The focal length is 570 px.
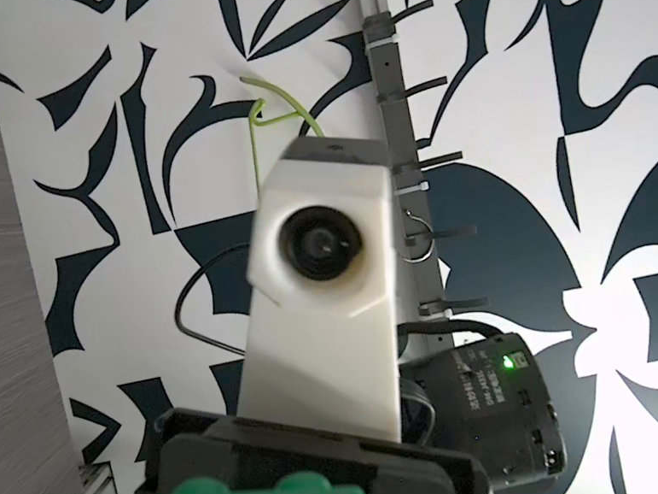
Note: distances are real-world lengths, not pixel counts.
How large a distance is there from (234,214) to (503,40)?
14.19 inches

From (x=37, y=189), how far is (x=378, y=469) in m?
0.674

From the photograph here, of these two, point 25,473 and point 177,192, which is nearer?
point 25,473

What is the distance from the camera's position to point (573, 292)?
71.2cm

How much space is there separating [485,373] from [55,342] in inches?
24.46

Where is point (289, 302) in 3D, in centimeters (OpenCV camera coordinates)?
(-1.1, 1.4, 15.1)

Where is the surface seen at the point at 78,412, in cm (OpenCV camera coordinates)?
(-32.9, 20.2, 70.2)

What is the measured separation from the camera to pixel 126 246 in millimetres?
697

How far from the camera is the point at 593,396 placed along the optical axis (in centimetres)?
71.8

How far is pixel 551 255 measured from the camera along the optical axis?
708 mm

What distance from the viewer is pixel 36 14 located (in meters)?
0.675

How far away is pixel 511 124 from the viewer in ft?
2.295

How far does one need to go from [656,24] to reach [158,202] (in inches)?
23.52

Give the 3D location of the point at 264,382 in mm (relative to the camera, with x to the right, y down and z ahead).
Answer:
(-19, 36, 160)

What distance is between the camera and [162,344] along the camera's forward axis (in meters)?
0.705

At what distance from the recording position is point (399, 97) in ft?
2.257

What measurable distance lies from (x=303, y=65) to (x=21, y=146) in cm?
36.4

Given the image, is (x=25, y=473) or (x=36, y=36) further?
(x=36, y=36)

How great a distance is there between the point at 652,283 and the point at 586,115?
19.5cm

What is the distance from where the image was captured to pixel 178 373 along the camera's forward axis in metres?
0.710
